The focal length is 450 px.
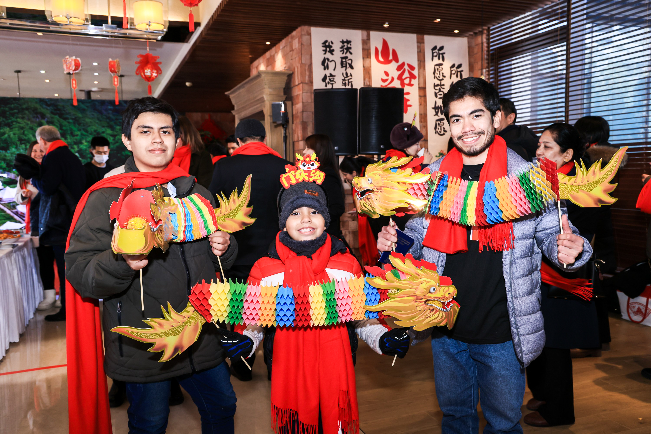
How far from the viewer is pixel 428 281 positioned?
1.27 m

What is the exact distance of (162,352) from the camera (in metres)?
1.54

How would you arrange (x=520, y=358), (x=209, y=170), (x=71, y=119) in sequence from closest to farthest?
(x=520, y=358)
(x=209, y=170)
(x=71, y=119)

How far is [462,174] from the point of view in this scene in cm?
159

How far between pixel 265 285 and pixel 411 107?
16.9 feet

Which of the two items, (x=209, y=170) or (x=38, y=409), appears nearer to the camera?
(x=38, y=409)

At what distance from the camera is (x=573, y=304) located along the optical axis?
2.17 m

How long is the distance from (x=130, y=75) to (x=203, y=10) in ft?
14.9

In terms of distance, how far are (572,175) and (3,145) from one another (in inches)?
495

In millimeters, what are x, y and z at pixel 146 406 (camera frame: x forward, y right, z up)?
(1499, -597, -631)

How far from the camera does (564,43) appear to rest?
4.90m

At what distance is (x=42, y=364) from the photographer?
3271 mm

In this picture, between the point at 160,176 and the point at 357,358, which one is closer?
the point at 160,176

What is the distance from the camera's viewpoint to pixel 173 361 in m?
1.50

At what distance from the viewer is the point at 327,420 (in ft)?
4.89

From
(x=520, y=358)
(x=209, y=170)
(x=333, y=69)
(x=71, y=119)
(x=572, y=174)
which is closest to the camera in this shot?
(x=520, y=358)

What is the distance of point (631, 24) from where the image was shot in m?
4.09

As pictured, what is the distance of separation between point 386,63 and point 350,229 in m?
2.26

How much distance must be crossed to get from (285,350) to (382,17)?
479 centimetres

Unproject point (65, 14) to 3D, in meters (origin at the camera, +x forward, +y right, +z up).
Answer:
(4.64, -2.68, 2.09)

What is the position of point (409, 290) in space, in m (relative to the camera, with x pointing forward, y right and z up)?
(1.27, 0.24, -0.21)

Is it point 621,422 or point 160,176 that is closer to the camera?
point 160,176

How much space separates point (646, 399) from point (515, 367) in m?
1.71
